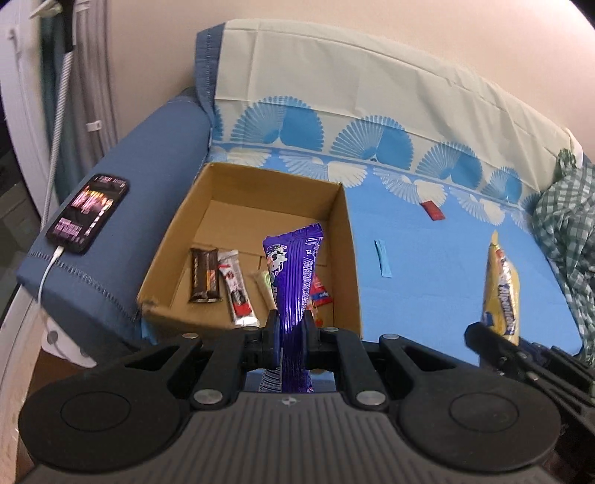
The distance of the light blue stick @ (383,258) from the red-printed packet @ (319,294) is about 211 mm.
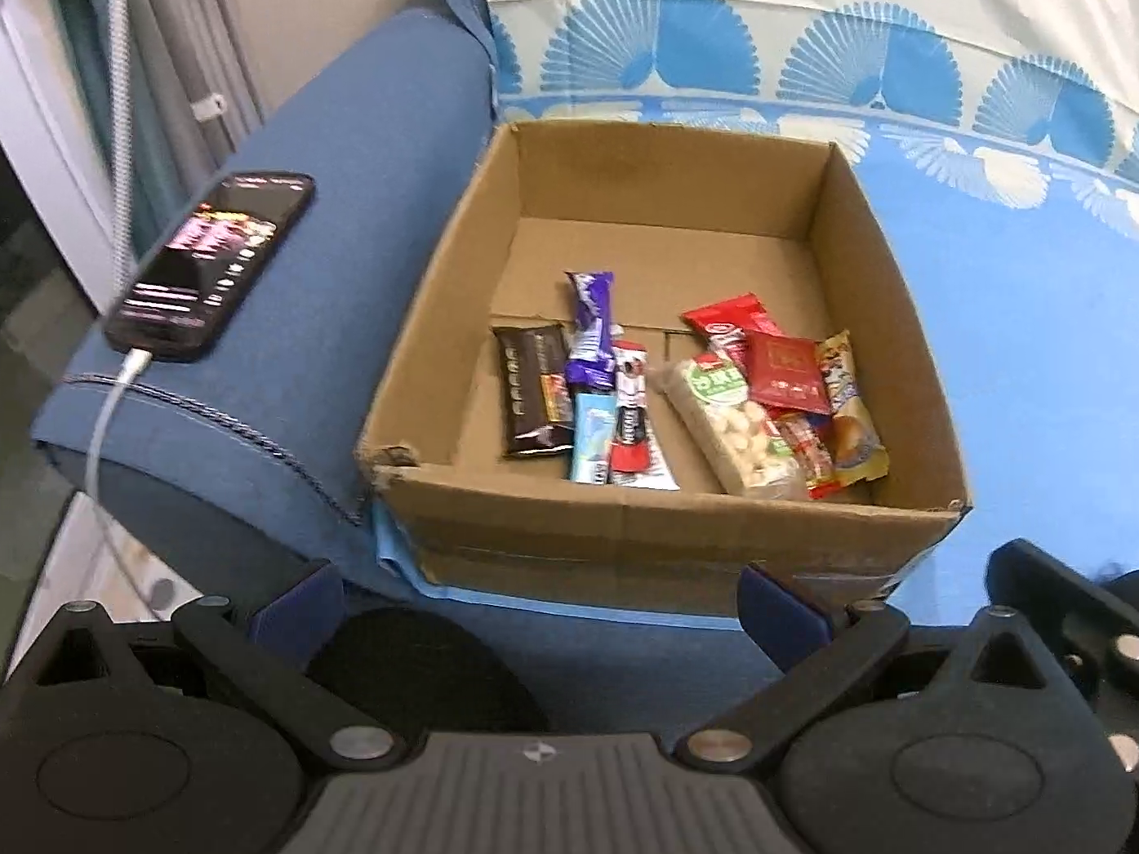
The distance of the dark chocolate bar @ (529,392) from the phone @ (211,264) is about 206 mm.
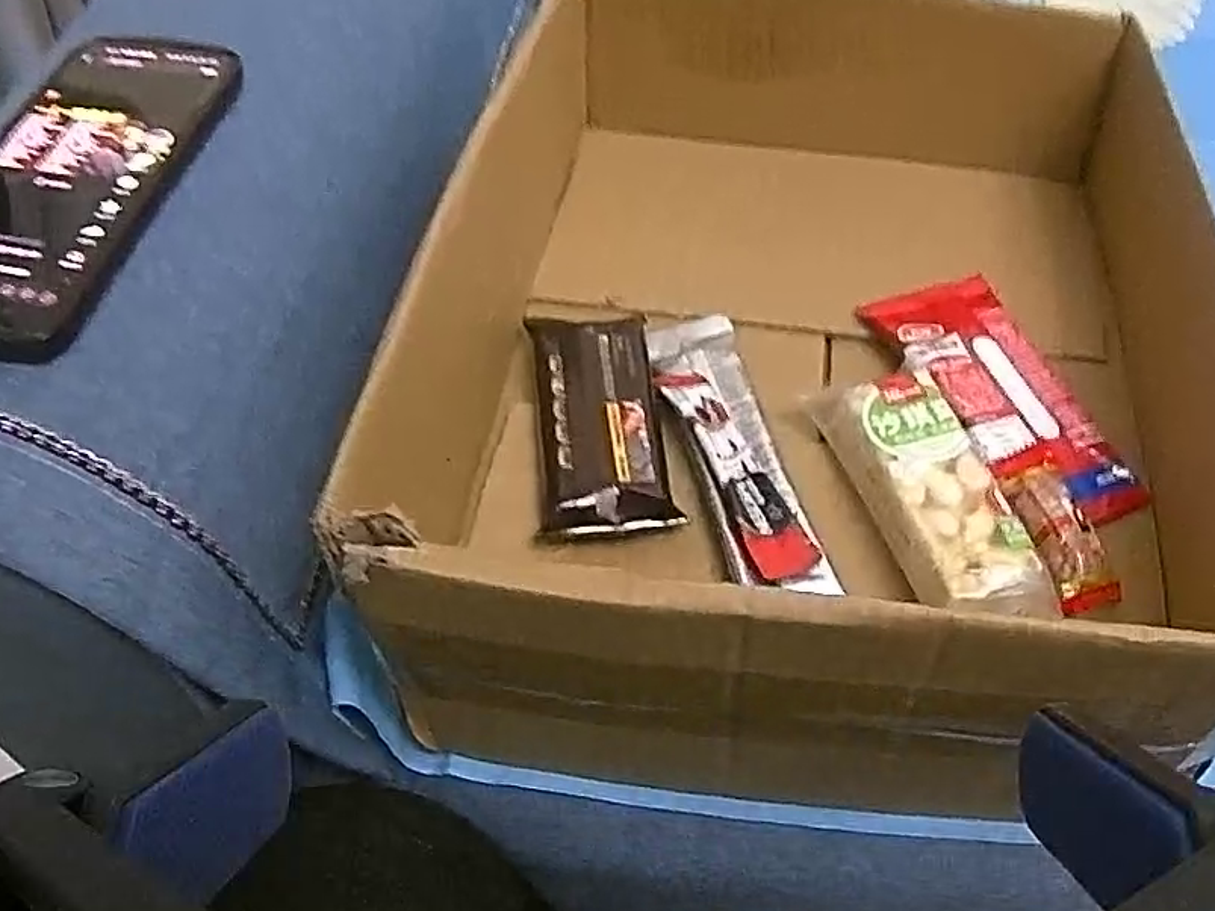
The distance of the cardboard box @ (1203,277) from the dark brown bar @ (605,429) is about 229 mm.
